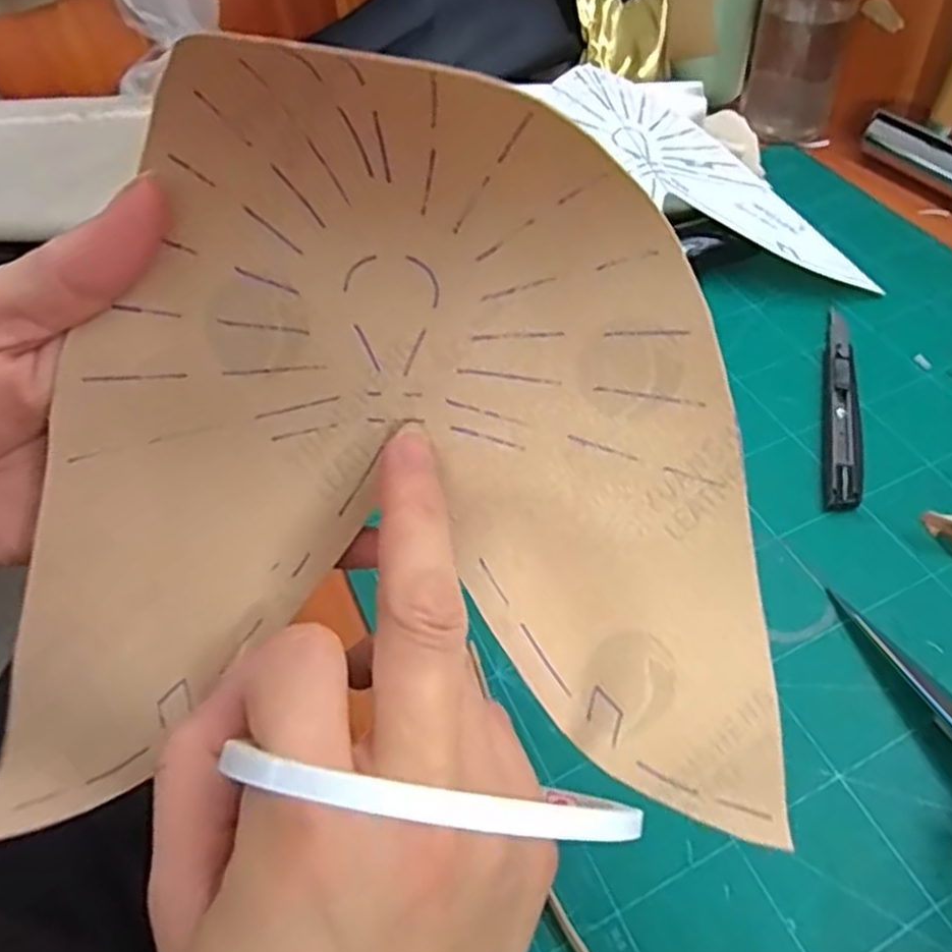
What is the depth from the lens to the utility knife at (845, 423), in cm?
44.0
